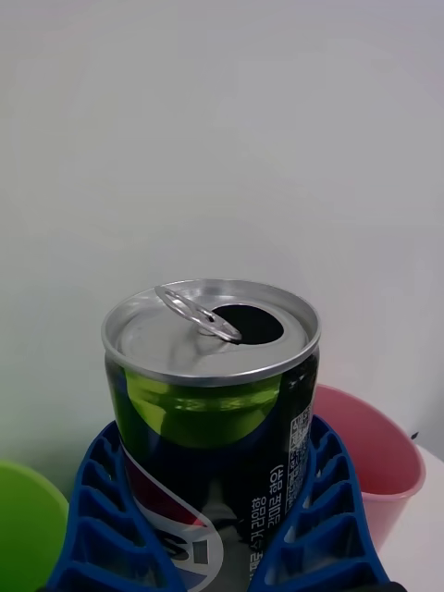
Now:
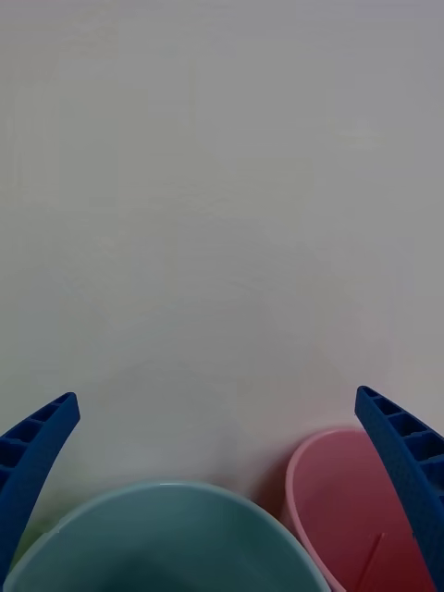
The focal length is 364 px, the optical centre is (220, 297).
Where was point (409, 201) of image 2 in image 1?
[343, 217]
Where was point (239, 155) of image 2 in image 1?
[244, 180]
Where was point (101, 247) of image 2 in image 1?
[153, 236]
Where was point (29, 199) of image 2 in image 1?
[114, 201]
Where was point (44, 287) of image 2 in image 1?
[114, 262]
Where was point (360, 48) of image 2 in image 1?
[320, 117]
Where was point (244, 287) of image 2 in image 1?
[238, 270]
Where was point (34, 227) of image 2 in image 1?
[115, 220]
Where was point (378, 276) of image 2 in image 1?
[322, 267]
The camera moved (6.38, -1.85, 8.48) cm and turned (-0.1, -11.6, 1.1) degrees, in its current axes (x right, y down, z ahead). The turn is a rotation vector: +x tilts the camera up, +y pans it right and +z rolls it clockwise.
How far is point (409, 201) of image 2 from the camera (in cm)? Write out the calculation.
Match in image 1: (343, 217)
Lens distortion: small
Without the rotation = (343, 217) rotated by (0.1, 11.6, -1.1) degrees = (431, 205)
Shift in x = 431 − 409 = 22 px
Pixels from centre = 431 − 220 = 211 px
Depth = (focal length × move right − pixels from centre × move ahead) ÷ shift = (364 × 6.38 − 211 × 8.48) ÷ 22 = (2322.32 − 1789.28) ÷ 22 = 533.04 ÷ 22 = 24.2 cm
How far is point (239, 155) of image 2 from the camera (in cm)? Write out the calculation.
Match in image 1: (244, 180)
Lens distortion: small
Without the rotation = (244, 180) rotated by (0.1, 11.6, -1.1) degrees = (318, 174)
Shift in x = 318 − 239 = 79 px
Pixels from centre = 318 − 220 = 98 px
Depth = (focal length × move right − pixels from centre × move ahead) ÷ shift = (364 × 6.38 − 98 × 8.48) ÷ 79 = (2322.32 − 831.04) ÷ 79 = 1491.28 ÷ 79 = 18.9 cm
